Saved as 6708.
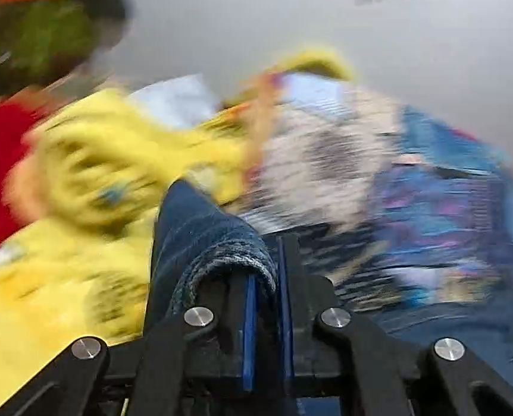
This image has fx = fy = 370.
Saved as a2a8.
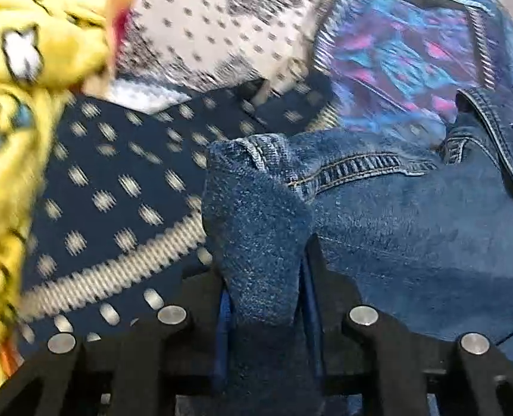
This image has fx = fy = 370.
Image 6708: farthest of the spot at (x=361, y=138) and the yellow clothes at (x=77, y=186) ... spot at (x=361, y=138)
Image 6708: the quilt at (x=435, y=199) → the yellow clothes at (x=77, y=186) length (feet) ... 1.8
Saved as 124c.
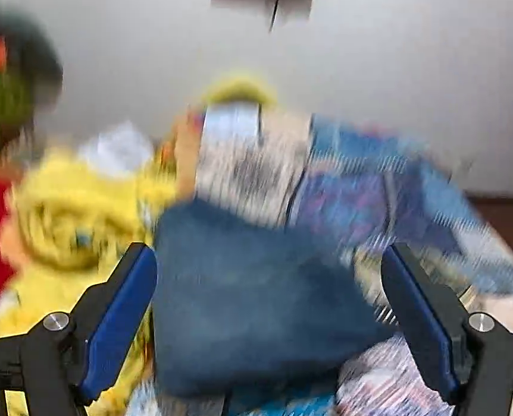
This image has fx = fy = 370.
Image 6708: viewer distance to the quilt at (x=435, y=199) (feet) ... 1.9
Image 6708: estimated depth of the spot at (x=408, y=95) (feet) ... 4.6
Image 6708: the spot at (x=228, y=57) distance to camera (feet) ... 4.7
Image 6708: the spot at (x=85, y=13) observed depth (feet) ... 4.1
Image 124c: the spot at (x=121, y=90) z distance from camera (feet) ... 5.0
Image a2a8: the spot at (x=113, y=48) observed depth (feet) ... 0.9
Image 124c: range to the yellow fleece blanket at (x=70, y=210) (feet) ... 1.5
